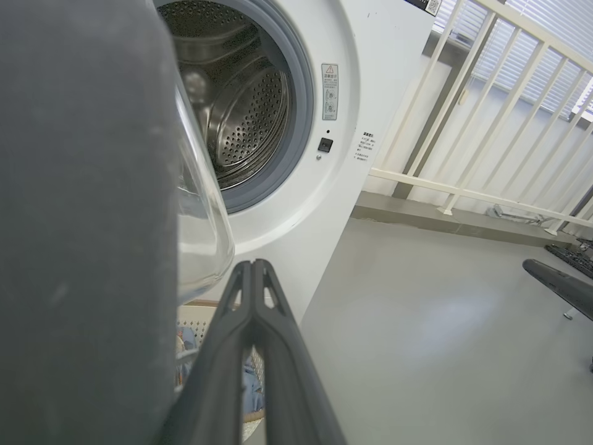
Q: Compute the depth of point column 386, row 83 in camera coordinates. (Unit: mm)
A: 453
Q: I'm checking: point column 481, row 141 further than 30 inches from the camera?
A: yes
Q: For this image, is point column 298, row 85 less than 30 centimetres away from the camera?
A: no
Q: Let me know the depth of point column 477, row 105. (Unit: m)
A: 1.366
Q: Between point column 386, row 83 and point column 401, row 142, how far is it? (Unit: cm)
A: 107.9
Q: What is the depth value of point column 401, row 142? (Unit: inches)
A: 57.6
